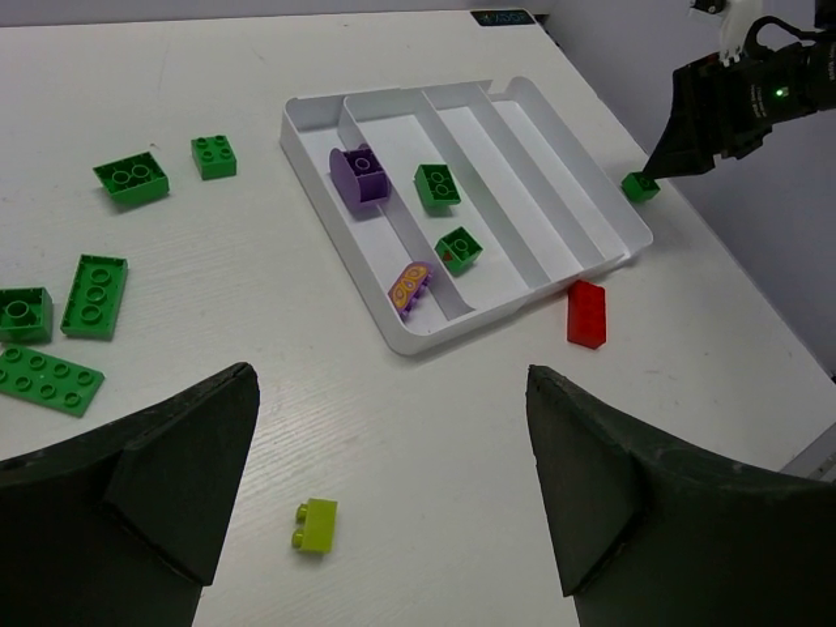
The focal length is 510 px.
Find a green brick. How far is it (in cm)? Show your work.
Position in the image: (35, 378)
Edges: (41, 404), (55, 357)
Size in pixels = √((55 − 41)² + (404 − 357)²) = 49 px
Real size ≈ 3.2 cm
Depth = focal length × real size / size in pixels = 510 × 3.2 / 49 = 33.3 cm
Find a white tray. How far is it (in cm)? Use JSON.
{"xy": [553, 222], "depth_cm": 56.5}
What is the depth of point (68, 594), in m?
0.071
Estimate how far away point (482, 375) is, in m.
0.457
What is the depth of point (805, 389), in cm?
57.1
